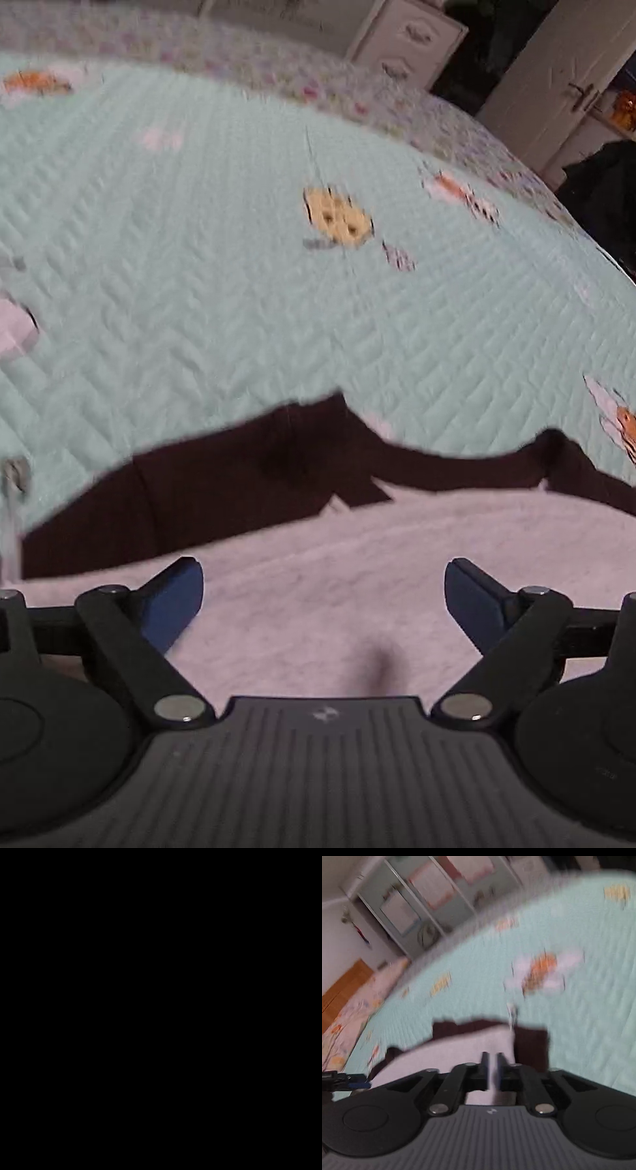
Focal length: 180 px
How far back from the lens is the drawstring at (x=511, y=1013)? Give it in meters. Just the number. 0.241
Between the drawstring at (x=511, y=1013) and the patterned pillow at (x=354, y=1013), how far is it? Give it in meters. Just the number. 1.317
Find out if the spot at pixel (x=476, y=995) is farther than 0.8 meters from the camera No.
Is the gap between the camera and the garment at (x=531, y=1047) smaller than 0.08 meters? No.
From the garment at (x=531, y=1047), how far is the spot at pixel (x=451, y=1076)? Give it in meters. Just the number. 0.107
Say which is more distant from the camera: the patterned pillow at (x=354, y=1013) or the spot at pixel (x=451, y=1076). patterned pillow at (x=354, y=1013)
